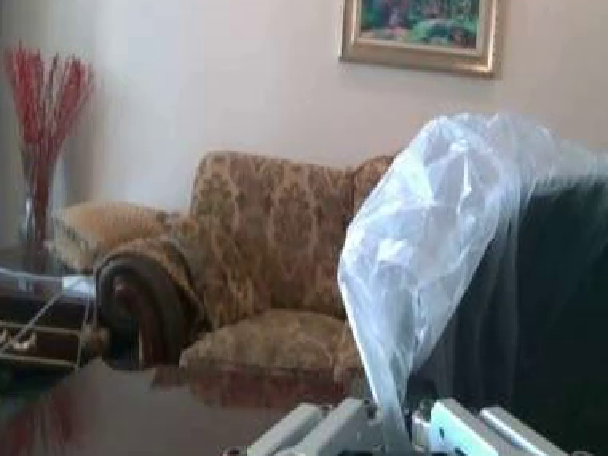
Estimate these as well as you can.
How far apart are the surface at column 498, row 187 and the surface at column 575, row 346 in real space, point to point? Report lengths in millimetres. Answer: Approximately 81 mm.
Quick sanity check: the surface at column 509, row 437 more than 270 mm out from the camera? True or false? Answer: false
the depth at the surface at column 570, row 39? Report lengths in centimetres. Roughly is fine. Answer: The camera is 250 cm from the surface at column 570, row 39.
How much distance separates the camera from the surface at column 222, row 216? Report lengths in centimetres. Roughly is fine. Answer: Around 242 cm.
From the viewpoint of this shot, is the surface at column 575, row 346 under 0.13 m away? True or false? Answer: false
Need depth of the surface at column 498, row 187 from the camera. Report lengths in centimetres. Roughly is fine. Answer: It's about 20 cm away.
